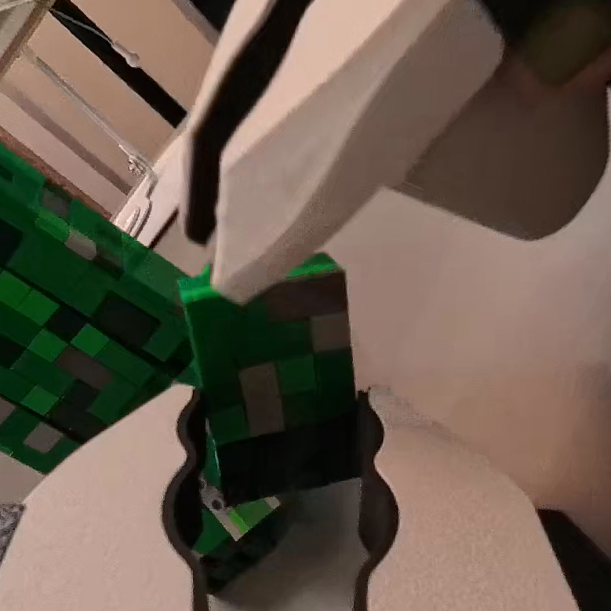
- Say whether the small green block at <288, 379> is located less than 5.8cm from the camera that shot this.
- Nope
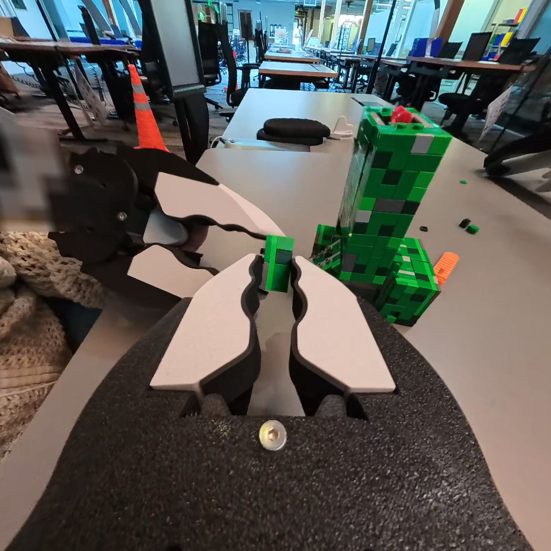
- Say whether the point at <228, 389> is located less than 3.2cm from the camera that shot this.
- Nope
